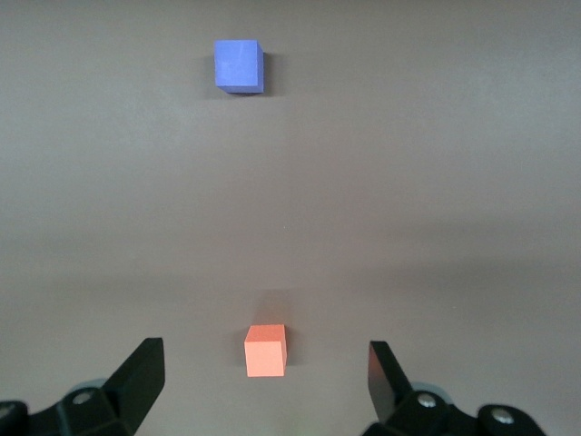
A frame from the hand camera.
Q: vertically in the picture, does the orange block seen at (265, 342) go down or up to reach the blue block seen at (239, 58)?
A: Up
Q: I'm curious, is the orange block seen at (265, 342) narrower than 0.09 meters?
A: Yep
